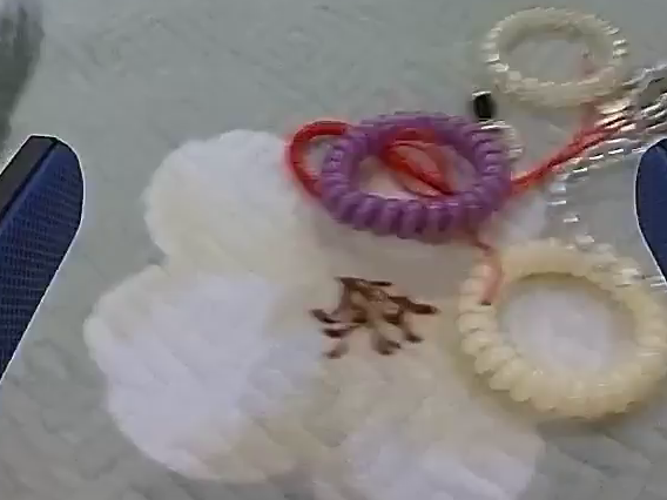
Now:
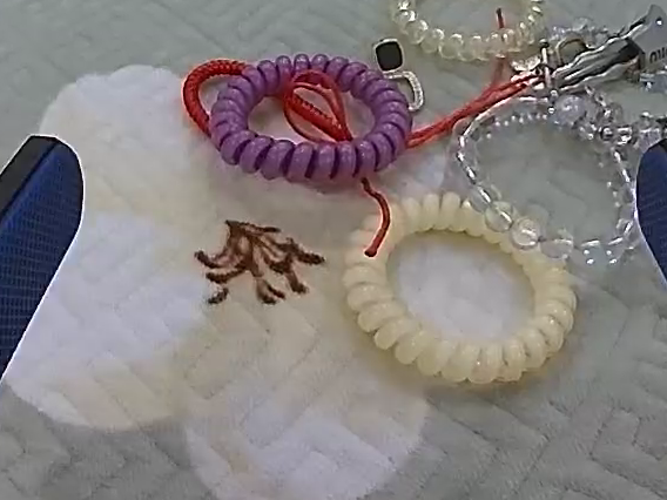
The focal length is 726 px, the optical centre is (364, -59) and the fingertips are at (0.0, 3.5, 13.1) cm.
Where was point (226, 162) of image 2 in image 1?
[335, 221]
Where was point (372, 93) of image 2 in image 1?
[471, 145]
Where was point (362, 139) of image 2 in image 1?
[466, 191]
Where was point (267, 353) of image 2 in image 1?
[387, 401]
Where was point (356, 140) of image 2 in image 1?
[460, 193]
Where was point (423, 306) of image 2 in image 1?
[531, 347]
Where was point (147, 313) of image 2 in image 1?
[269, 370]
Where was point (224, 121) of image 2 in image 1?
[333, 183]
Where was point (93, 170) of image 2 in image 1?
[204, 232]
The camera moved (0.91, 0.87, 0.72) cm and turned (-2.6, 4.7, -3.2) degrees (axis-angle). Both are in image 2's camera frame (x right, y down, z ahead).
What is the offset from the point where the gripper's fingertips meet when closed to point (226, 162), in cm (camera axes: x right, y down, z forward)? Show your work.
Same point in image 1: (335, 221)
Lens distortion: too large to triangulate
Depth by eye ≈ 17.7 cm
Right of the camera ≈ -3.5 cm
Down from the camera ≈ 5.6 cm
From the fingertips = (right, down, depth) − fingertips = (-3.5, 5.6, 17.7) − (0.0, 3.5, 13.1) = (-3.5, 2.1, 4.6) cm
Between the fingers? no
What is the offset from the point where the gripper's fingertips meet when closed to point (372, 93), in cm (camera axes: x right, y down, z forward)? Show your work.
Same point in image 1: (471, 145)
Lens distortion: too large to triangulate
Depth by eye ≈ 20.2 cm
Right of the camera = (x − centre x) × depth / focal length = (372 − 364) × 20.2 / 726 = 0.2 cm
Down from the camera = (y − centre y) × depth / focal length = (93 − (-59)) × 20.2 / 726 = 4.2 cm
From the fingertips = (right, down, depth) − fingertips = (0.2, 4.2, 20.2) − (0.0, 3.5, 13.1) = (0.2, 0.7, 7.1) cm
Between the fingers? no
